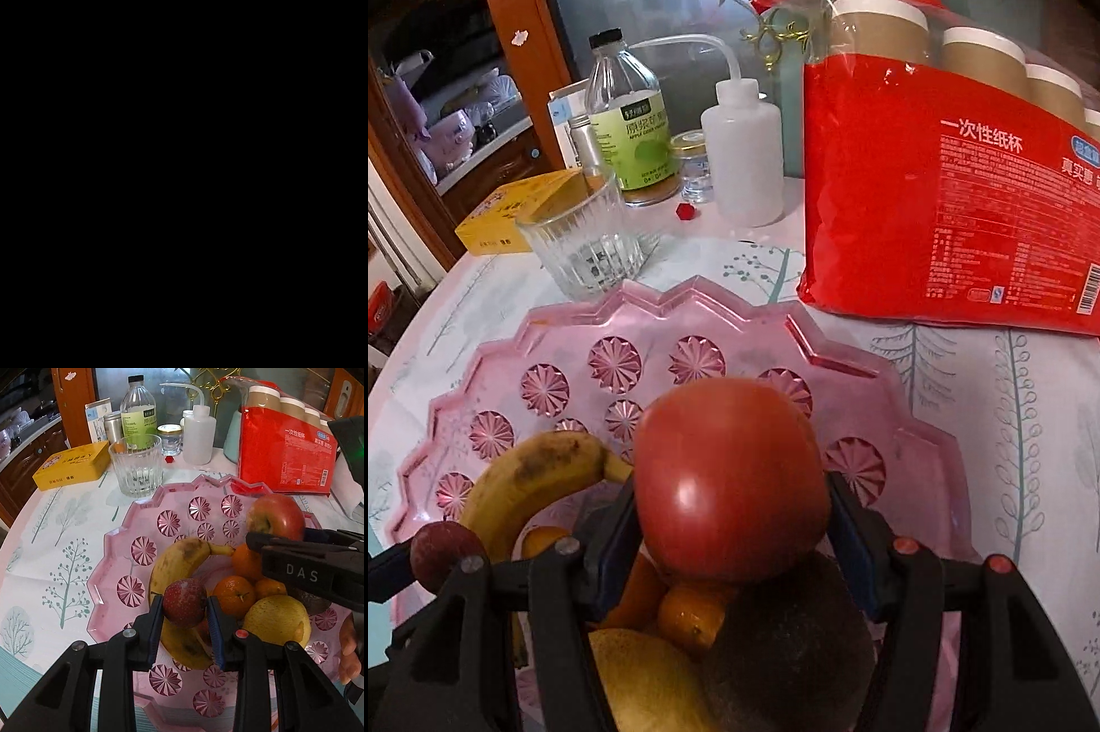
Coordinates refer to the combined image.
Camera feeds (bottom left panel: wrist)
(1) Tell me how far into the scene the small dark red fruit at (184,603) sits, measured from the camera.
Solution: Approximately 10.0 cm.
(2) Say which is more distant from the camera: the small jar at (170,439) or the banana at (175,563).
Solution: The small jar, by depth.
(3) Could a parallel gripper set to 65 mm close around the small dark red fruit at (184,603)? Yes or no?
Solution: Yes
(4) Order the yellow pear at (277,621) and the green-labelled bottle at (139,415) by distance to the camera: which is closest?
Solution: The yellow pear, by the look of it.
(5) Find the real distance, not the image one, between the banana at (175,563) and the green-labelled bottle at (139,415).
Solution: About 29.9 cm.
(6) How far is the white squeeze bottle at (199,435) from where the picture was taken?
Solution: The depth is 26.6 cm.
